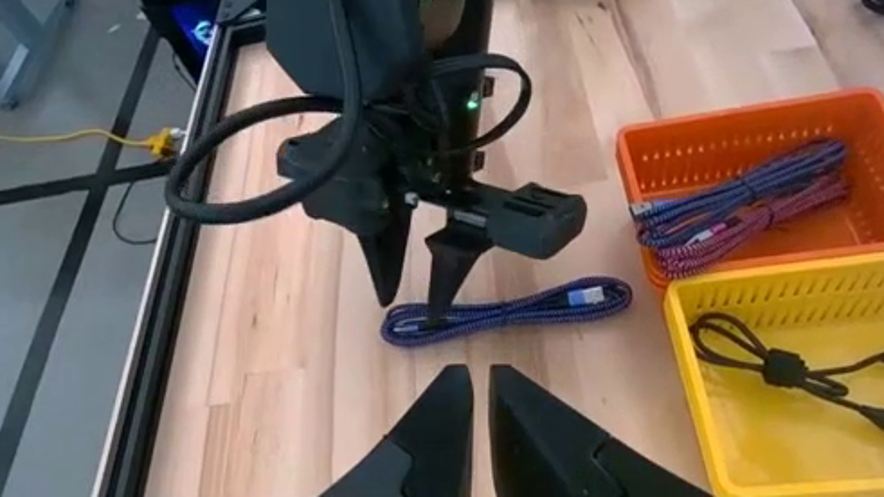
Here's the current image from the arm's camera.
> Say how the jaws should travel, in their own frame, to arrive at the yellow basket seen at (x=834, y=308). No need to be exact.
In the end effector's own frame, reaching the yellow basket seen at (x=834, y=308) takes a move of 21 centimetres to the right, 6 centimetres down and 20 centimetres forward.
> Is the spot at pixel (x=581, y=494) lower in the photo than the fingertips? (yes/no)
Yes.
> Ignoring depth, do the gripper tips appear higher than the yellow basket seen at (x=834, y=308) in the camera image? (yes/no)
No.
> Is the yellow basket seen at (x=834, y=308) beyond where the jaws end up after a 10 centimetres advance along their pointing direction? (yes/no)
yes
